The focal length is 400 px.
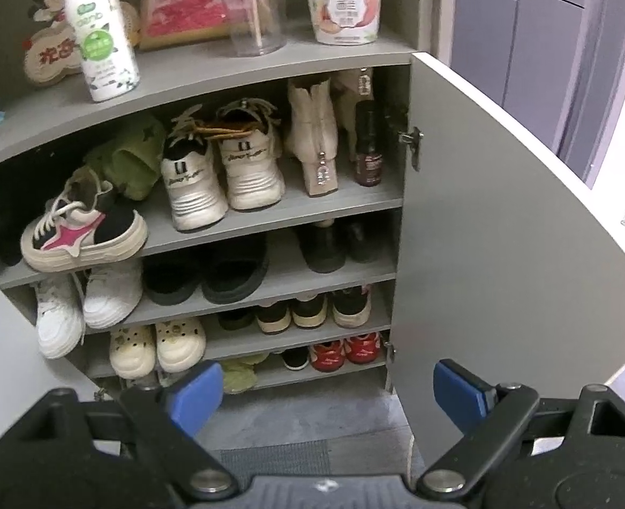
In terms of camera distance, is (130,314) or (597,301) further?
(130,314)

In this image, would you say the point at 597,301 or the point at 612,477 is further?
the point at 597,301

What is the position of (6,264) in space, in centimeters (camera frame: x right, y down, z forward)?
(-55.2, 0.5, 56.7)

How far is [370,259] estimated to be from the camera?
0.709 m

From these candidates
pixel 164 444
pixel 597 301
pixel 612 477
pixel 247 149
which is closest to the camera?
pixel 612 477

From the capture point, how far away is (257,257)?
2.267 feet

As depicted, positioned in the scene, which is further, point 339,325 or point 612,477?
point 339,325

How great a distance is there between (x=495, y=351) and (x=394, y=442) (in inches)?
29.14

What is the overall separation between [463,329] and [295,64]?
36.9 cm

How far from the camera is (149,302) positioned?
69.8cm

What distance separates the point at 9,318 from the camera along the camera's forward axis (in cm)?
56.1

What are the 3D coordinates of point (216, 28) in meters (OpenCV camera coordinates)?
(-0.138, -0.321, 0.493)

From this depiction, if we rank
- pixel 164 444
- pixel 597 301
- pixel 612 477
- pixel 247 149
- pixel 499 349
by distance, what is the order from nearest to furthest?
pixel 612 477 → pixel 164 444 → pixel 597 301 → pixel 499 349 → pixel 247 149

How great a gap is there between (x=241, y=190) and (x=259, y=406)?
0.760 metres

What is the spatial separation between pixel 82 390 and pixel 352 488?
914 mm

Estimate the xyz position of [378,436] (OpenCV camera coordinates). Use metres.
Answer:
(0.183, 0.503, 1.020)

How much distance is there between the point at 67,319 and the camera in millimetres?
622

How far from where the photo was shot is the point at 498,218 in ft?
1.090

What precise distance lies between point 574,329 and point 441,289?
0.261m

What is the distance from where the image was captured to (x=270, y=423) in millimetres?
1069

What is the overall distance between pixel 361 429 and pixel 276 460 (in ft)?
0.829

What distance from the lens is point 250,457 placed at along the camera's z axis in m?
1.000

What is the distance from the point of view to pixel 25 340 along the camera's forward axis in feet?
1.947
